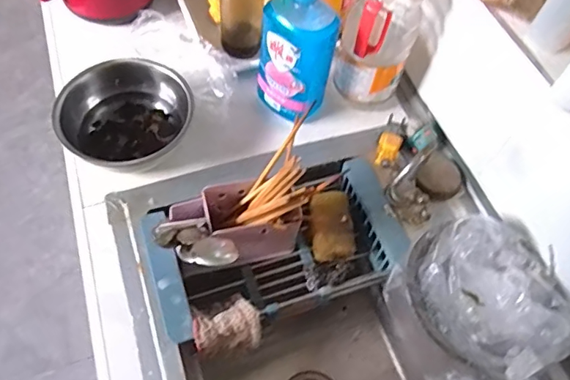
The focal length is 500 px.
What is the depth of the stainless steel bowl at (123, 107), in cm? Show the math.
Opposite edges: (52, 111), (193, 111)
Physical size ≈ 22.5 cm
Size in pixels = 193 − 52 = 141 px
Distance from the camera = focal length × physical size / size in pixels = 500 × 22.5 / 141 = 79.8 cm
